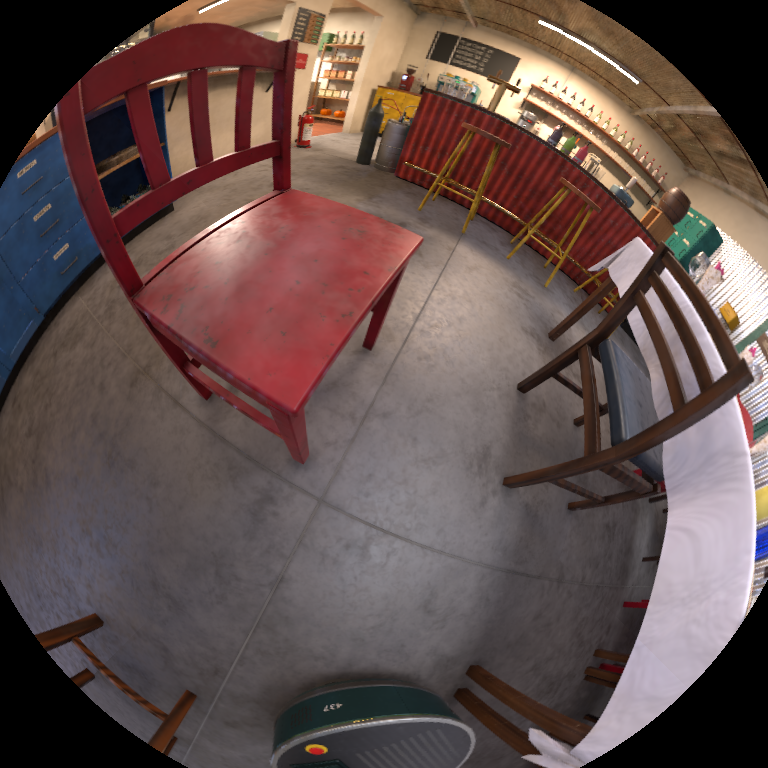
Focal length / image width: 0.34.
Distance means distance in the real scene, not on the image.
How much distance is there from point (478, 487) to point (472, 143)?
2.247m

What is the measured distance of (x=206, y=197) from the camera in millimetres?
1120

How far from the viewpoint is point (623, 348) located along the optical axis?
1.614 m

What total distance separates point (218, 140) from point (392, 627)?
312.1 centimetres

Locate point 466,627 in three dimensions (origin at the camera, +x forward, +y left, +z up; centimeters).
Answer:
(53.2, -26.0, -76.8)

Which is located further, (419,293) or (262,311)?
(419,293)

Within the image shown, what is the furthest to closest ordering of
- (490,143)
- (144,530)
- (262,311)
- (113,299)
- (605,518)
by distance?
(490,143)
(605,518)
(113,299)
(144,530)
(262,311)

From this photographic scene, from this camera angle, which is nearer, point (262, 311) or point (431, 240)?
point (262, 311)

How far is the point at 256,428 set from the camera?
673mm

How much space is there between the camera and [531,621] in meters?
0.558

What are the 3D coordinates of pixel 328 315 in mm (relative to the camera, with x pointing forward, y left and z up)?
(346, 77, 95)

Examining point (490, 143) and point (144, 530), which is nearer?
point (144, 530)

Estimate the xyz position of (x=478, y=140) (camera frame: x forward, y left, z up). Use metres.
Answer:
(1.232, -0.703, 1.812)

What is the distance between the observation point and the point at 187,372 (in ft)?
1.660

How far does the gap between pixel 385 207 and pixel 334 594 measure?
1.923 metres

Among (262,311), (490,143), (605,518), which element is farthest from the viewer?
(490,143)

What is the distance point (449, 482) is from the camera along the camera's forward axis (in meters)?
0.746

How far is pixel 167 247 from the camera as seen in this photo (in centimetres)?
87.1

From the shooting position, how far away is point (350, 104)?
209.0 centimetres

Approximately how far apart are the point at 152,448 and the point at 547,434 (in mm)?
1438

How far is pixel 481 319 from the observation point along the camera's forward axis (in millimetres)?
1117

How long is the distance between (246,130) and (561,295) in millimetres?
2047

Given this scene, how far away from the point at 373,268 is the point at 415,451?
54.6 centimetres
